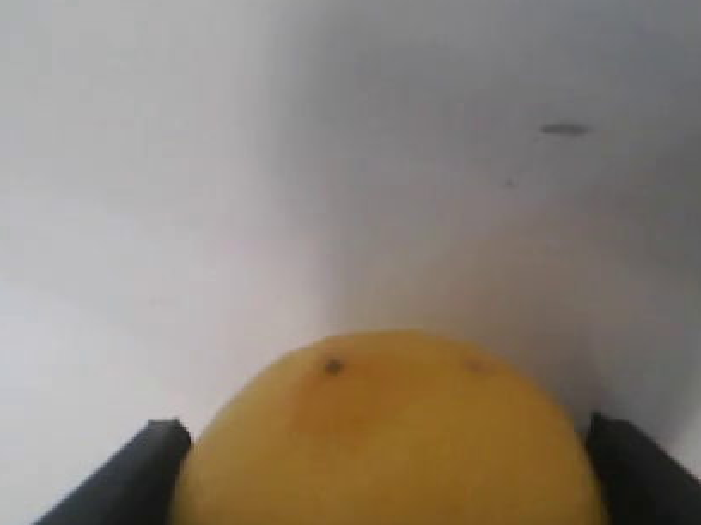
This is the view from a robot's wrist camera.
Depth-wise, the lemon seen at [382, 518] or the surface at [579, 380]: which comes first?
Options: the lemon seen at [382, 518] | the surface at [579, 380]
Answer: the lemon seen at [382, 518]
The surface at [478, 434] and the surface at [212, 254]: which is further from the camera?
Options: the surface at [478, 434] | the surface at [212, 254]
Answer: the surface at [212, 254]
depth check: the surface at [521, 337] vs the surface at [66, 343], which is farther
Options: the surface at [521, 337] | the surface at [66, 343]
Answer: the surface at [66, 343]
What's the camera depth reading for the surface at [435, 472]?
Options: 130 millimetres | 85 millimetres
Answer: 85 millimetres
Estimate the distance between the camera and the surface at [378, 31].
Options: 27 millimetres | 13 millimetres | 57 millimetres | 123 millimetres
Answer: 123 millimetres
Next, the distance between the surface at [478, 434] and the lemon seen at [382, 518].
Answer: 14 millimetres.
Can you estimate how far the surface at [521, 337] is from the surface at [435, 472]?
Options: 28 millimetres | 17 millimetres | 10 millimetres | 47 millimetres
Answer: 47 millimetres
